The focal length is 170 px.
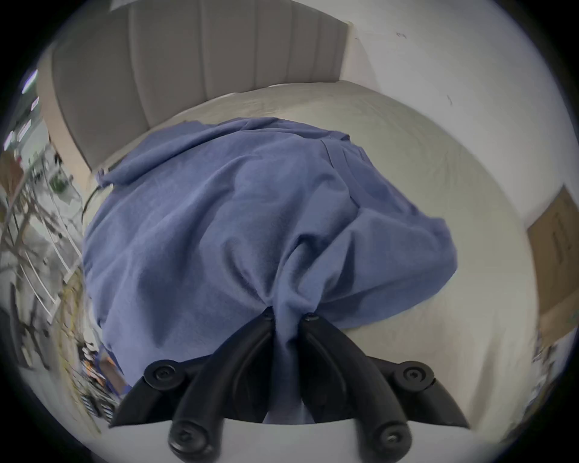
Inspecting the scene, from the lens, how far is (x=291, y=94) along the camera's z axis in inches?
13.91

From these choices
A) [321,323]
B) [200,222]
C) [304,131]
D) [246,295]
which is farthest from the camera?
[304,131]

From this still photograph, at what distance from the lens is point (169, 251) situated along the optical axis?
107mm

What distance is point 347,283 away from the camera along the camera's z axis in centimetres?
11.0

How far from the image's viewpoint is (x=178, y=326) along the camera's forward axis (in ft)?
0.298

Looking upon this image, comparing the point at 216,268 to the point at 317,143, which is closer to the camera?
the point at 216,268

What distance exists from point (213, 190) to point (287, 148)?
8.9 centimetres

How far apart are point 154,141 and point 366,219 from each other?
301mm

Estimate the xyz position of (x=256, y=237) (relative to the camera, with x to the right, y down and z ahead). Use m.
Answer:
(-0.023, 0.003, 0.118)

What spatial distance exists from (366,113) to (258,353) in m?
0.477

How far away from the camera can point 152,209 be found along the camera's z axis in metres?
0.132

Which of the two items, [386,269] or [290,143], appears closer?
[386,269]

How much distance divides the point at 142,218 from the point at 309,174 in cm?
16.8

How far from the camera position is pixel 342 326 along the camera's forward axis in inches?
4.10

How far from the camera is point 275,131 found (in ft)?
0.655

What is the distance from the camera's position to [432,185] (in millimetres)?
203

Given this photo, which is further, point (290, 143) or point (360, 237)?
point (290, 143)

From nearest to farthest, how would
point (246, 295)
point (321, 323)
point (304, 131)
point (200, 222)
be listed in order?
point (321, 323) → point (246, 295) → point (200, 222) → point (304, 131)

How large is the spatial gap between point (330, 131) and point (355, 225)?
0.168m

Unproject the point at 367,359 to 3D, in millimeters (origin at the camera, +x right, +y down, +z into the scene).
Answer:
(30, 49, 50)

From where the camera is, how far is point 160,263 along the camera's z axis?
10.1 cm

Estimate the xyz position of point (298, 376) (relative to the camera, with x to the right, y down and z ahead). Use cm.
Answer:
(0.5, 8.3, 7.6)

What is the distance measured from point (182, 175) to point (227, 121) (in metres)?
0.153
